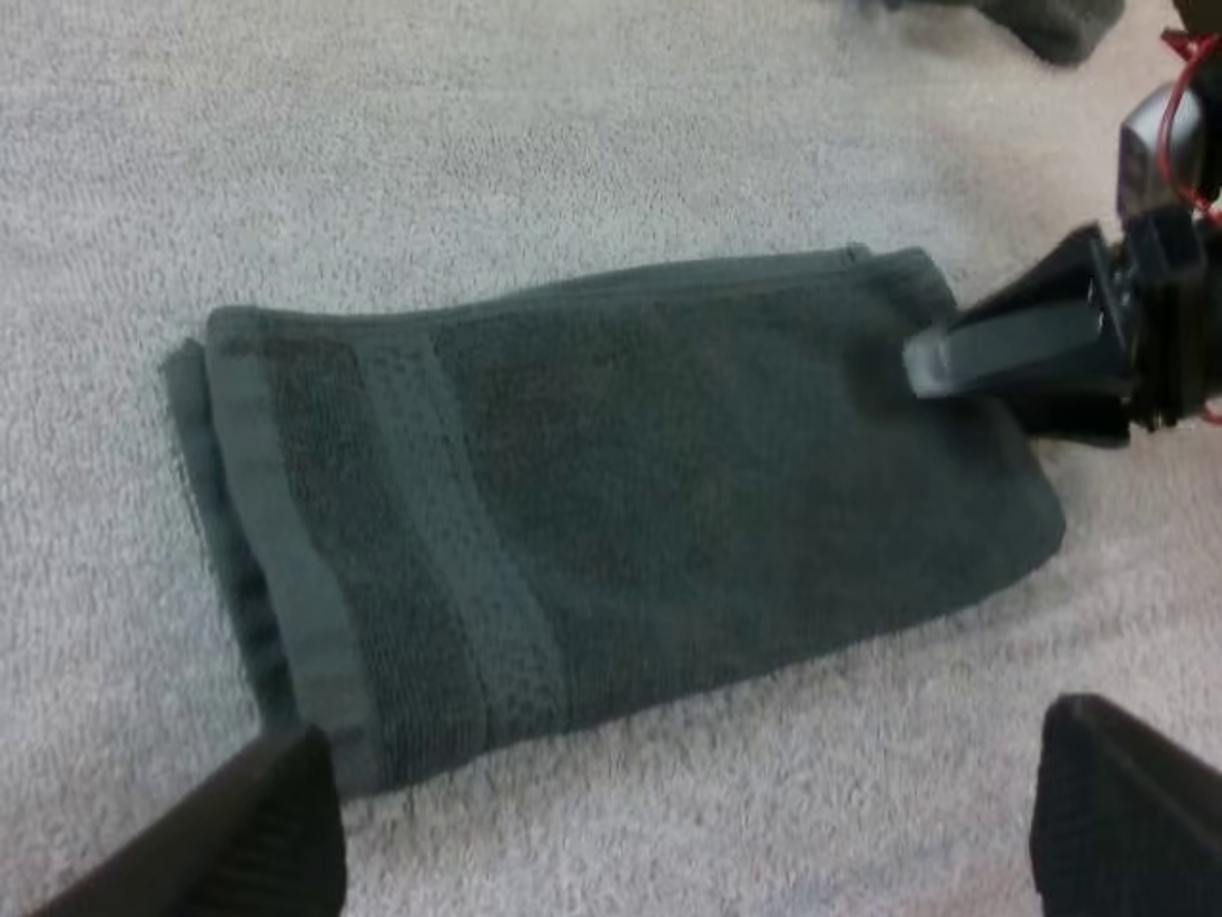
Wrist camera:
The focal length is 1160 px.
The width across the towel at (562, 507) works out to 14.2 cm.
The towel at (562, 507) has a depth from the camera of 35.4 cm.
